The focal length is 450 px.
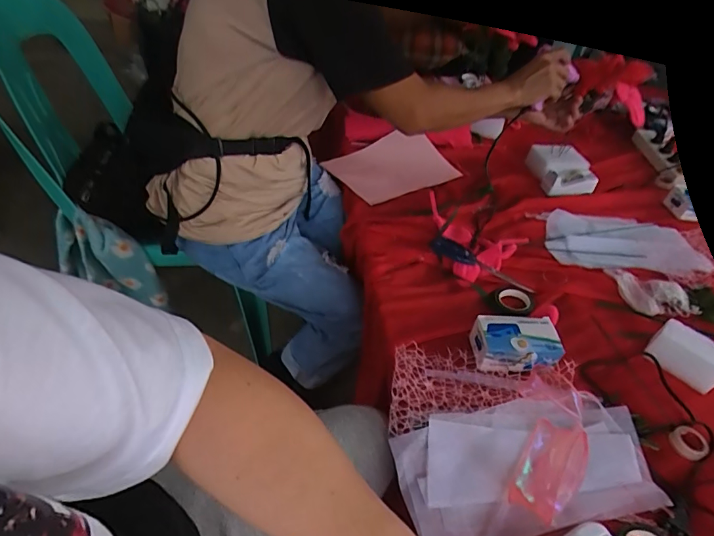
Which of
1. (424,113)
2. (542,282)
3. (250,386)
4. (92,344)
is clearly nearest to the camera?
(92,344)

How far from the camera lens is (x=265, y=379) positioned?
28.6cm

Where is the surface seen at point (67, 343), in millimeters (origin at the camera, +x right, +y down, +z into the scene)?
(-125, 32, 191)

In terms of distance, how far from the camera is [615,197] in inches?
37.55

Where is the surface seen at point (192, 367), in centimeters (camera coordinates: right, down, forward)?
(-9.8, 5.9, 26.5)

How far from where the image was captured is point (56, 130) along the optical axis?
0.88 meters

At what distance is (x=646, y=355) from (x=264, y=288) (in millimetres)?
595

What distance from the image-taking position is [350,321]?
77.1cm

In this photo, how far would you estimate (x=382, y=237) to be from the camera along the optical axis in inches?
31.63

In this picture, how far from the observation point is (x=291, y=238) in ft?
2.56

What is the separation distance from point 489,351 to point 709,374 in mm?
287

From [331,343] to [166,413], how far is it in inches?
22.77

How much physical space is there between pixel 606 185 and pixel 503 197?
0.27 m

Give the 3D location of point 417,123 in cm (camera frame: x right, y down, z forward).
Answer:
(9.0, -21.6, 66.3)

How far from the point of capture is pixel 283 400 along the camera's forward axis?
0.28 meters

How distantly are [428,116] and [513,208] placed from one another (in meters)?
0.30

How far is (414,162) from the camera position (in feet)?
2.98

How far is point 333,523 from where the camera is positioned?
247 millimetres

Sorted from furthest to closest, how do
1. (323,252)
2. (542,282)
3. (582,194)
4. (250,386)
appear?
(582,194)
(323,252)
(542,282)
(250,386)

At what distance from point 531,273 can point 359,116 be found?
0.51 meters

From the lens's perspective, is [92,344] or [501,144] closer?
[92,344]

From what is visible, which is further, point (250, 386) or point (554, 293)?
point (554, 293)

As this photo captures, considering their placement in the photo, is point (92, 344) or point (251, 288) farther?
point (251, 288)
